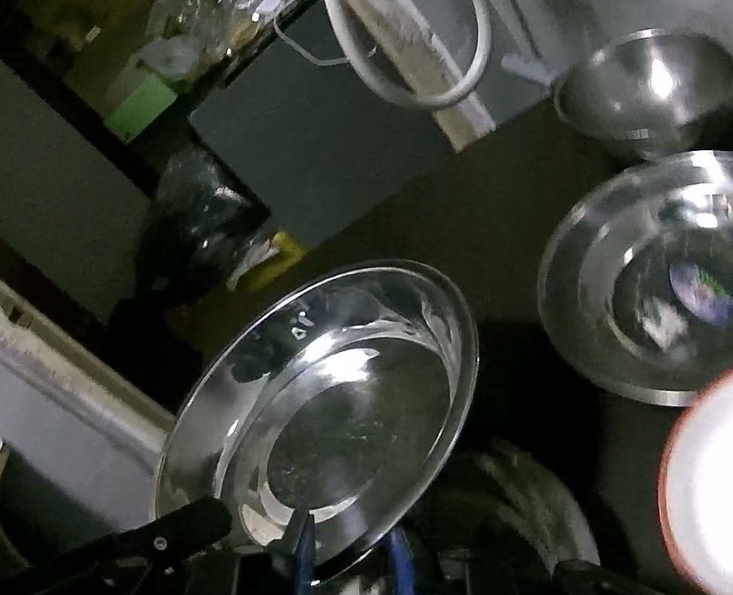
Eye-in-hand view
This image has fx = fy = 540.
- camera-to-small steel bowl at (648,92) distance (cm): 30.4
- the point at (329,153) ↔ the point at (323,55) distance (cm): 21.3
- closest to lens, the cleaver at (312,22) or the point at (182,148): Cleaver not visible.
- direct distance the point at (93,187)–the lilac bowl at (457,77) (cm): Lilac bowl not visible.
